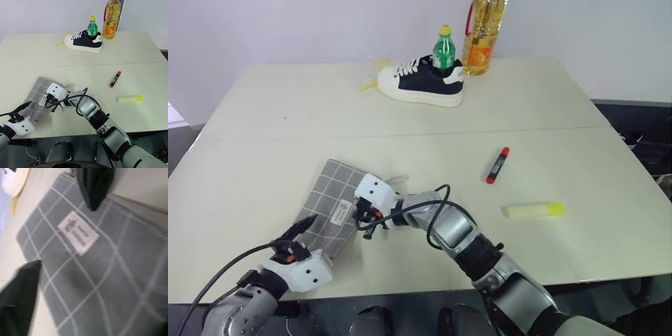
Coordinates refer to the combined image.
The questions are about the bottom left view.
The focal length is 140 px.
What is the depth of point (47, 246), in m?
0.162
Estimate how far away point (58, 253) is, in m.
0.143
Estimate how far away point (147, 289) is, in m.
0.074
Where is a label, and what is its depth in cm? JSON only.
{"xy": [79, 232], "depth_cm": 13.4}
